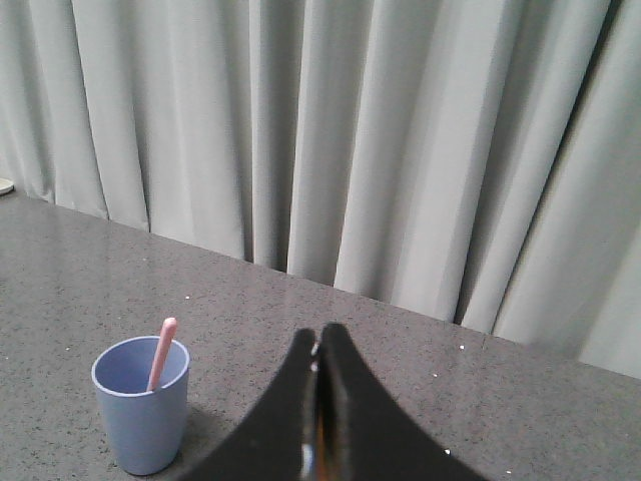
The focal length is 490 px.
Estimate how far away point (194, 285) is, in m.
0.745
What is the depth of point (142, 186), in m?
0.876
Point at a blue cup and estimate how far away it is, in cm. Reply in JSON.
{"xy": [143, 420], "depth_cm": 40.3}
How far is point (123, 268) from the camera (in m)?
0.774
